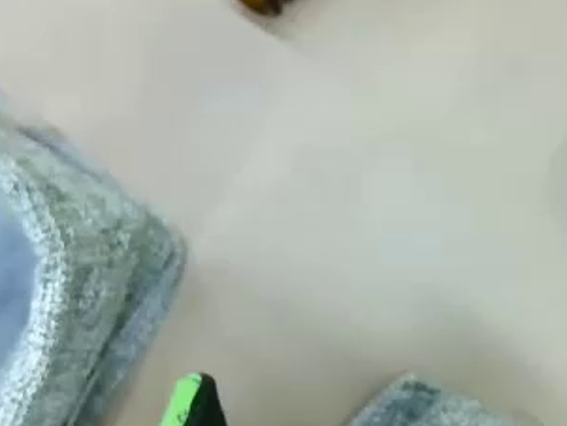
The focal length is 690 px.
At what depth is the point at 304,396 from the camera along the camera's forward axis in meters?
0.236

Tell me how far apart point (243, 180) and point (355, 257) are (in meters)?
0.050

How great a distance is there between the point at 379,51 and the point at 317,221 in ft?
0.224

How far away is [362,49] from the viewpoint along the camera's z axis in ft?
0.828

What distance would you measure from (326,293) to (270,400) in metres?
0.043

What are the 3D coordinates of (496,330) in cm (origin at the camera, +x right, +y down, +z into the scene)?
(7.4, 4.1, 22.9)

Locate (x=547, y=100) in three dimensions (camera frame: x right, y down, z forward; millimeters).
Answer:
(97, -42, 239)

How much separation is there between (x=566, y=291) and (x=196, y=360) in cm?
13.4

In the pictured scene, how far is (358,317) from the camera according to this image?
0.778 feet

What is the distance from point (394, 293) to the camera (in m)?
0.236

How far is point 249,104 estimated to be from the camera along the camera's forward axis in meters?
0.255

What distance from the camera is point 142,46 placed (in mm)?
266

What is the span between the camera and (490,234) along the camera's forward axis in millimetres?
233

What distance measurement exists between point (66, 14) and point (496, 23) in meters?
0.176

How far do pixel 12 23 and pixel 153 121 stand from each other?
8.6cm

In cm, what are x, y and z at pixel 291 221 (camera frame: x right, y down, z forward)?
(0.2, 0.3, 24.6)

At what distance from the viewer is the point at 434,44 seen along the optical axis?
0.249 meters

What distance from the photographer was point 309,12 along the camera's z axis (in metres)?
0.258
